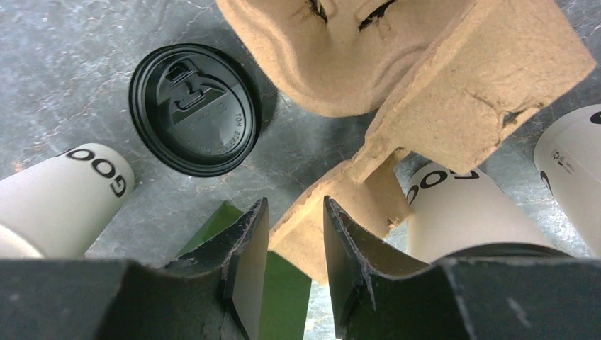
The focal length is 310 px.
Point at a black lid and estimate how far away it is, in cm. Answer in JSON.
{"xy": [195, 100], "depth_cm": 21.7}
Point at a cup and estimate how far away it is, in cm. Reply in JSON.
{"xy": [63, 197], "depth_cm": 21.5}
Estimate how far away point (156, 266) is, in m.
0.361
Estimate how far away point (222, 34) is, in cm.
20.8
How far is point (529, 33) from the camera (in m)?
0.106
